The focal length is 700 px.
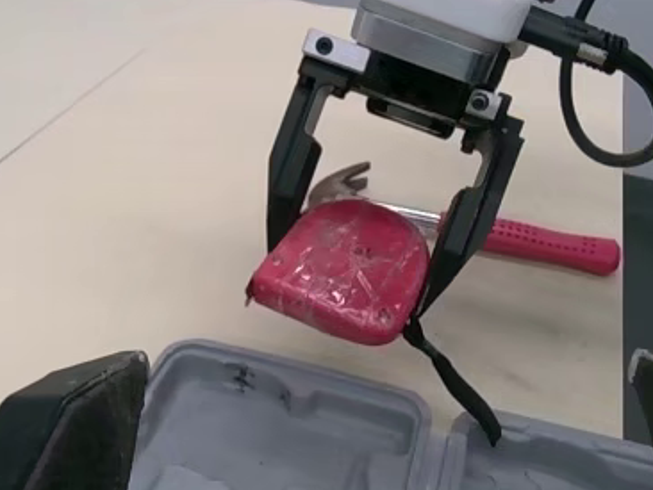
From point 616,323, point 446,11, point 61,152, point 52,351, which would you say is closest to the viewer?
point 446,11

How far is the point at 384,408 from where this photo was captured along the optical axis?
29.1cm

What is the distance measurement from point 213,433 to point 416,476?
8.3 cm

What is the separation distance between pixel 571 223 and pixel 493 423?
190mm

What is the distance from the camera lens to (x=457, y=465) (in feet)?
0.871

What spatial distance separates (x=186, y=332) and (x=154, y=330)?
0.60 inches

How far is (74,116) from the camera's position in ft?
1.663

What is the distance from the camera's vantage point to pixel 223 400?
293 mm

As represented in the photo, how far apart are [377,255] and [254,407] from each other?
8.7cm

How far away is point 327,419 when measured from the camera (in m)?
0.289

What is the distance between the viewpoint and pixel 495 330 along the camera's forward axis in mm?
349

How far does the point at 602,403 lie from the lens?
0.314 meters

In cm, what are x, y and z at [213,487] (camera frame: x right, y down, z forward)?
(-4.2, 9.0, 25.5)

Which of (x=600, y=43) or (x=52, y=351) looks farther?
(x=52, y=351)

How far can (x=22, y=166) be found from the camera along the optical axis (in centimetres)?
45.2

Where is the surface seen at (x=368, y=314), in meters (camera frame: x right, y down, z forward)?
(0.015, 0.024, 0.243)

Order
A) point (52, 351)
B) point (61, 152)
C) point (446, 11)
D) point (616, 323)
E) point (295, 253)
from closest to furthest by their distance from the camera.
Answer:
point (446, 11)
point (295, 253)
point (52, 351)
point (616, 323)
point (61, 152)

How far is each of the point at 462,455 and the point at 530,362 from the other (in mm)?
82

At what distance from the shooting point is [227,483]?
0.259 metres

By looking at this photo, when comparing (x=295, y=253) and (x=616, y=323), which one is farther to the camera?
(x=616, y=323)

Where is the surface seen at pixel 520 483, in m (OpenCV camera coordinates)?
(0.076, 0.094, 0.267)

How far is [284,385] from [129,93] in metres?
0.324

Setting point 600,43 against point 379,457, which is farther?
point 379,457
